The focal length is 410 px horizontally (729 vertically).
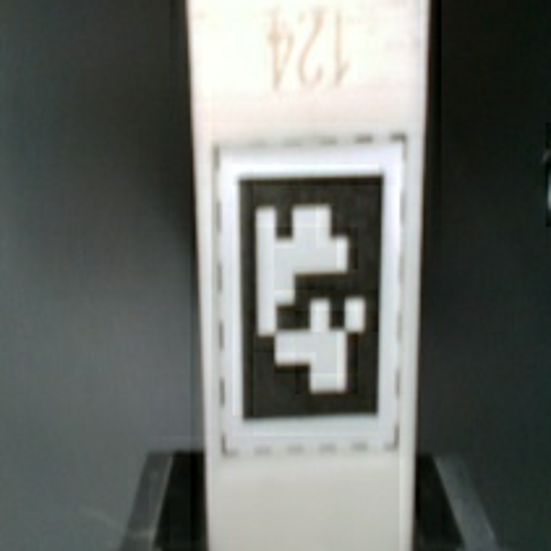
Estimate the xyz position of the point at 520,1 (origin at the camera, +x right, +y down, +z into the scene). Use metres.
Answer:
(0.056, -0.035, 0.093)

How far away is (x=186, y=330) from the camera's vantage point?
10.8 centimetres

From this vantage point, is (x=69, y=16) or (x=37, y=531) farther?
(x=37, y=531)

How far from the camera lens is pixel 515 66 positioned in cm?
9.6

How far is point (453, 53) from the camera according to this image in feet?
0.313

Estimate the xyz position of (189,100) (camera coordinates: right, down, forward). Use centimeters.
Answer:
(-2.0, -2.3, 9.7)

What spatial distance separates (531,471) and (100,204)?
0.125 m

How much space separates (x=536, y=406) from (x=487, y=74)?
0.055 meters

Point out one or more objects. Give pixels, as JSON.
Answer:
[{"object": "leg", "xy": [301, 134]}]

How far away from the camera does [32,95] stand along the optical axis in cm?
9.6

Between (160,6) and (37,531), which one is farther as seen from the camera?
(37,531)

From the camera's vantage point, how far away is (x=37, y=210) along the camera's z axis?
101mm

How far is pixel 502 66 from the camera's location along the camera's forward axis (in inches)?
3.79

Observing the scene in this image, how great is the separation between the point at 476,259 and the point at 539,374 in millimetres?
28

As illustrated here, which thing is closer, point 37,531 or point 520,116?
point 520,116

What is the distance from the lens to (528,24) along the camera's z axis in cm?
9.5

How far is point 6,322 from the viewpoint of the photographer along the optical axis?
0.107m
